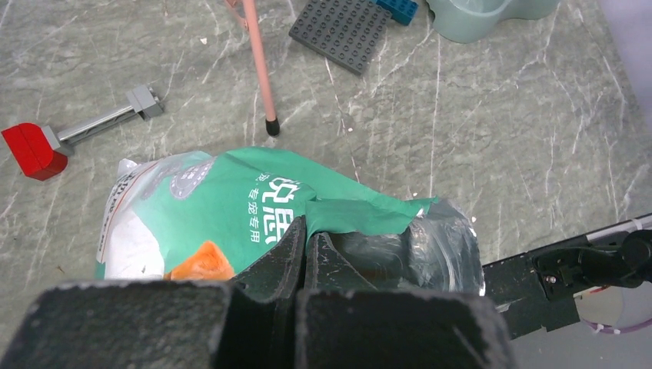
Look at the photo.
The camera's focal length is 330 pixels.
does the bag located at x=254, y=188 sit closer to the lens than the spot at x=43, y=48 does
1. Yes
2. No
1.

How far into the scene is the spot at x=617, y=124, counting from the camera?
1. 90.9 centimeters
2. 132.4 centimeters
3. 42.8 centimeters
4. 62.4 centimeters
4.

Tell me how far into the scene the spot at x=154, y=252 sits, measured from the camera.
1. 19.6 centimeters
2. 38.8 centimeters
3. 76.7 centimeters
1.

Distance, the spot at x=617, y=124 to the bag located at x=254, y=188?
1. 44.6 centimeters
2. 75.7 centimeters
2.

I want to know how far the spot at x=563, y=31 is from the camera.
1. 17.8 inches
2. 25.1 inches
2.

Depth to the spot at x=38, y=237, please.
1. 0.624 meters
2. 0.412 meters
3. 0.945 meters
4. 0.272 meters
2.

